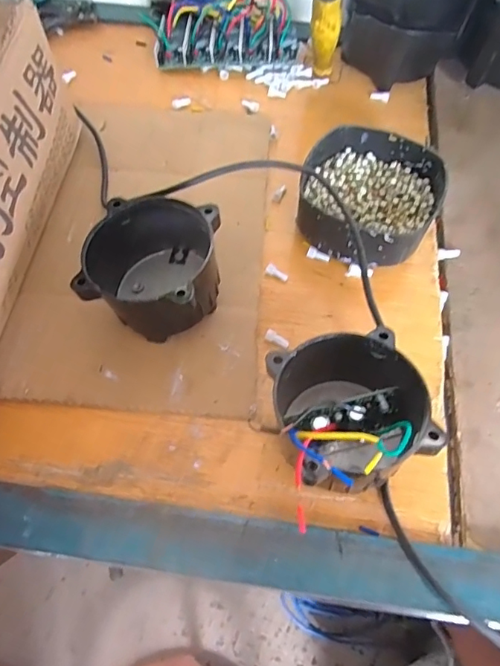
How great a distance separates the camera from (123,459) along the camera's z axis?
0.349 metres

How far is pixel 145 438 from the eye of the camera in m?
0.356

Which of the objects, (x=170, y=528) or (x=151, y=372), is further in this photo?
(x=151, y=372)

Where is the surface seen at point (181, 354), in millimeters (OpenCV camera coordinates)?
(-54, 17, 379)

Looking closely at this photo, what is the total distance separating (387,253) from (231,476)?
21.9 cm

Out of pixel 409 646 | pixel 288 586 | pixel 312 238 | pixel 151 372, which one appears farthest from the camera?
pixel 409 646

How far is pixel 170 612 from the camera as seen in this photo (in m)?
0.964

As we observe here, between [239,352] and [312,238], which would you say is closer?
[239,352]

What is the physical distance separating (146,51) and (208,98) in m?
0.125

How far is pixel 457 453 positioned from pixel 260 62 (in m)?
0.477

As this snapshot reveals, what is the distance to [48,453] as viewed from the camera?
34.8cm

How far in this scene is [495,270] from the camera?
435 mm

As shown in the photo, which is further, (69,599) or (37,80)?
(69,599)

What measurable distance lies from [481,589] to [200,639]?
80.6 cm

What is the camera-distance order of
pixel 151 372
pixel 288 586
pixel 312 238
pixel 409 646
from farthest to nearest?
pixel 409 646
pixel 312 238
pixel 151 372
pixel 288 586

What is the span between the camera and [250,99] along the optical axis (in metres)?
0.546

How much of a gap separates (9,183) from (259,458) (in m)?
0.272

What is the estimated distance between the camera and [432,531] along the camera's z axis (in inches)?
12.92

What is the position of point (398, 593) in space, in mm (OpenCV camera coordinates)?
(93, 164, 306)

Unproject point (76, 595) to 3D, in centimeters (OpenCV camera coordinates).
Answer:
(-34.6, 52.2, 96.9)

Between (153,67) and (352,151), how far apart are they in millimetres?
284

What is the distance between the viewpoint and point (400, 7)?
471 millimetres

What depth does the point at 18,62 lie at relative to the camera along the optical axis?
373mm
